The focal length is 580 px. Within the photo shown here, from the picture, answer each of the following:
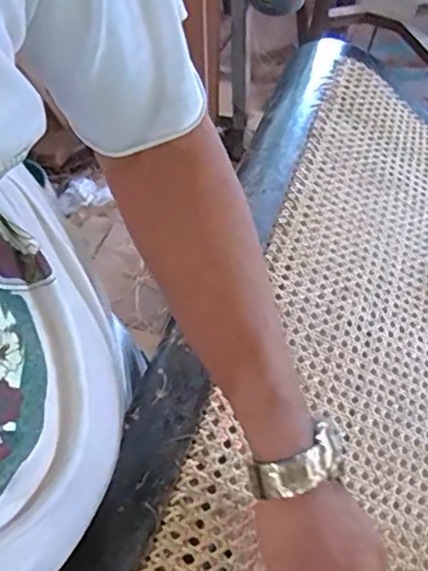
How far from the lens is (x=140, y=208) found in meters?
0.379

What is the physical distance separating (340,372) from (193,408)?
0.144 m

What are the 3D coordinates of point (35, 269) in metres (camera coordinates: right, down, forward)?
(-0.086, -0.006, 0.295)

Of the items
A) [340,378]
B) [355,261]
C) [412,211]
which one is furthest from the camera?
[412,211]

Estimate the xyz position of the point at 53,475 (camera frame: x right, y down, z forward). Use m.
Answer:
(-0.078, 0.095, 0.289)

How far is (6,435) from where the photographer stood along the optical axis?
26.8 centimetres

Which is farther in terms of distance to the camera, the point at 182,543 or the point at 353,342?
the point at 353,342

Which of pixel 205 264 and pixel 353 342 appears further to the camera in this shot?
pixel 353 342

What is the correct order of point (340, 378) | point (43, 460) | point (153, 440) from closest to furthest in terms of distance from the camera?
point (43, 460)
point (153, 440)
point (340, 378)

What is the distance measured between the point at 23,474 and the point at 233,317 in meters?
0.147

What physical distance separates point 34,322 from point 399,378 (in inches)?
14.25

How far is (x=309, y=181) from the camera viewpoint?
0.628 metres

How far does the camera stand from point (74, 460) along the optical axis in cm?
29.7

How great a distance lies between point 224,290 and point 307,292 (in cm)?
19.8

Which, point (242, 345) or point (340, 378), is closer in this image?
point (242, 345)

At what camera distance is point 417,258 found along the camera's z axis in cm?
62.8

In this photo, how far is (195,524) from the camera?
0.394 m

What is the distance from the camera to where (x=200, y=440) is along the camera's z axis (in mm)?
431

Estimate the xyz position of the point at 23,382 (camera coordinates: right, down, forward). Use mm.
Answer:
(-88, 46, 278)

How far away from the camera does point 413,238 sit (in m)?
0.646

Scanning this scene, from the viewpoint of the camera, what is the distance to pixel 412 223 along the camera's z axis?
2.165 ft

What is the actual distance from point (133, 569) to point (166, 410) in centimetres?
12.0

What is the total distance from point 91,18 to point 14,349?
154mm
